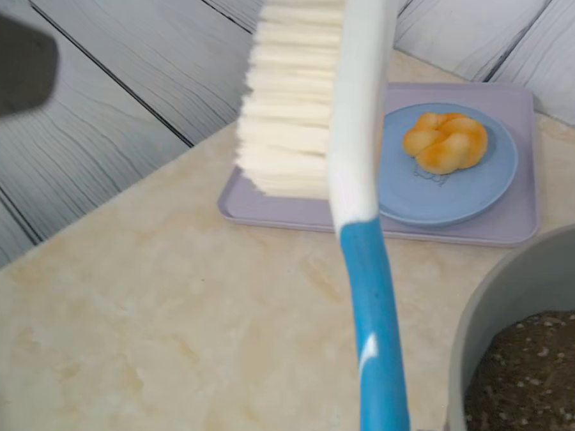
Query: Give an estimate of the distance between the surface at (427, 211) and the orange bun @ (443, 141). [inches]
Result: 3.3 in.
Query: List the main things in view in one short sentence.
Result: There is a blue and white brush, a bun, a blue plate, a pale purple tray and a grey container with brown material in it.
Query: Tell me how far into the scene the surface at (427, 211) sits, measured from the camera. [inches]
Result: 17.3 in.
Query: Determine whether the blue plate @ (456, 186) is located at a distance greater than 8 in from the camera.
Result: Yep.
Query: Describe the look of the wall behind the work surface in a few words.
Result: Pale wood-grain panels
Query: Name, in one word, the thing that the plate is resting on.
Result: Tray
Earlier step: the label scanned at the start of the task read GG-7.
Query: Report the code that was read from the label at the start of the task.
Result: The label read GG-7.
